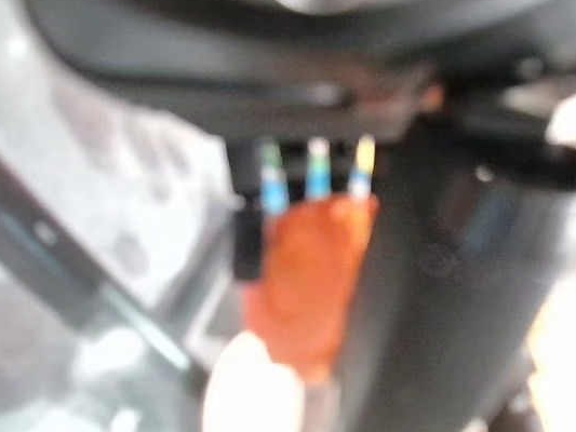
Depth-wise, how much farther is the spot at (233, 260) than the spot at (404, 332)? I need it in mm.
77
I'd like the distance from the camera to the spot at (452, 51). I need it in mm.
45
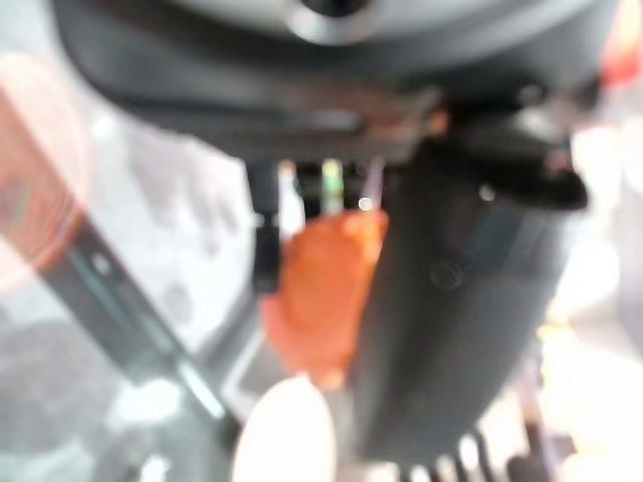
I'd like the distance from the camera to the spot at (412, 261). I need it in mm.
63
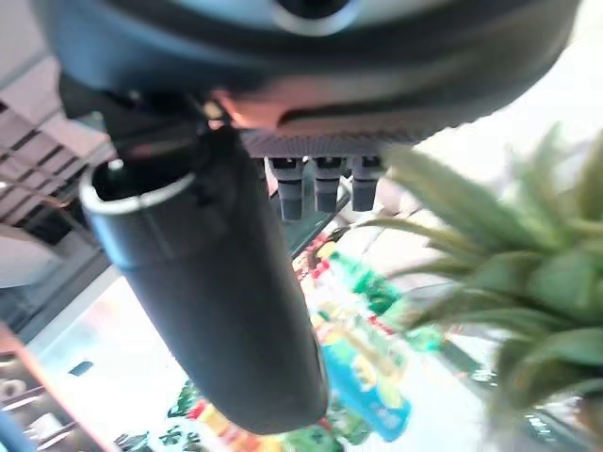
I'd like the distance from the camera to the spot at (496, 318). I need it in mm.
153
